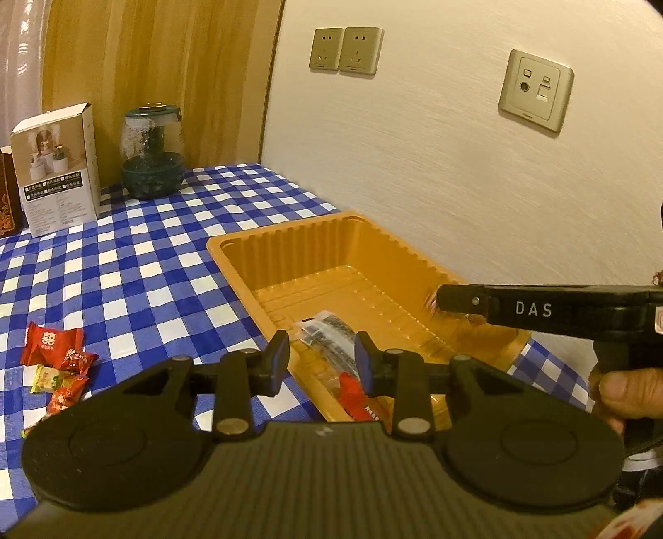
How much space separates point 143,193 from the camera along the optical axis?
47.6 centimetres

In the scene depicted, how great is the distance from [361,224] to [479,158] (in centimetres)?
18.2

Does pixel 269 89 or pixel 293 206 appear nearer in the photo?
pixel 293 206

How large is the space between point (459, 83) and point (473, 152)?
0.097 metres

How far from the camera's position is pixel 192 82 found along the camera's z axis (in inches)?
20.40

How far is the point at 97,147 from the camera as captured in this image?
45.2 cm

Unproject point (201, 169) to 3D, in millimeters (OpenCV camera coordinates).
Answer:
(-271, -206, 636)

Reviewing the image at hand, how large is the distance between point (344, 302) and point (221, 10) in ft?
2.028

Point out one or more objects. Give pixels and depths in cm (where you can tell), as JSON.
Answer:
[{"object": "dark green glass jar", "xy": [152, 154]}, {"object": "orange tray", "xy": [265, 245], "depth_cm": 33.4}, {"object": "clear-and-black packet", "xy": [332, 340]}, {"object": "red candy", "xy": [356, 396]}, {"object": "blue checked cloth", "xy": [137, 265], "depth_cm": 34.3}]

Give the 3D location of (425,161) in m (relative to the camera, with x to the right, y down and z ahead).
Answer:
(0.148, -0.144, 0.410)

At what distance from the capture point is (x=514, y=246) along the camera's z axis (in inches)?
13.34

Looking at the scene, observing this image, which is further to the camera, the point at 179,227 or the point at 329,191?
the point at 329,191

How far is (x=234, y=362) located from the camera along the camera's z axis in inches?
3.63

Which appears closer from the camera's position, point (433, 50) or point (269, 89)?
point (433, 50)

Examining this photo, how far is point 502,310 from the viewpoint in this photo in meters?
0.142

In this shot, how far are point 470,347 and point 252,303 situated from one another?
0.225 meters

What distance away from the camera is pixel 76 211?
378 mm

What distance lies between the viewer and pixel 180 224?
440 mm
